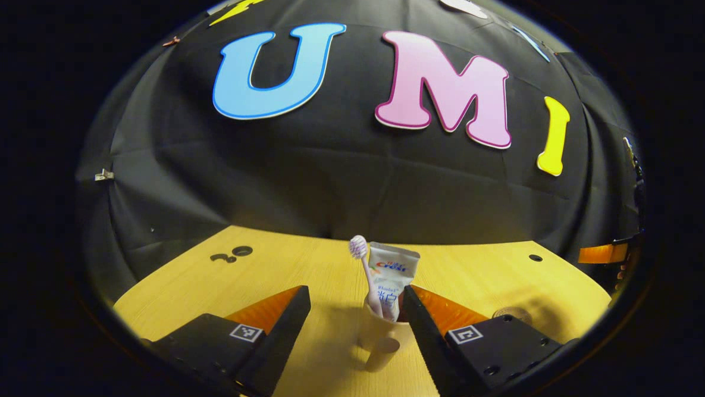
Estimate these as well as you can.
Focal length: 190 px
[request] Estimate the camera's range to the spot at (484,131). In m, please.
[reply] 0.341 m
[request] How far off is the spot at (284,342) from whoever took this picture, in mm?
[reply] 72 mm
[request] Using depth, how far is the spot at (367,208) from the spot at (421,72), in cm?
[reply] 37.7 cm
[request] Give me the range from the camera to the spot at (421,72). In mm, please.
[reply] 303 mm
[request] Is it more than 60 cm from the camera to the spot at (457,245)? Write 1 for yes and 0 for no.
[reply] 0
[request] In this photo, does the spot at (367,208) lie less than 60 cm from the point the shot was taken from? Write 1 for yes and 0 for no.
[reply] 1
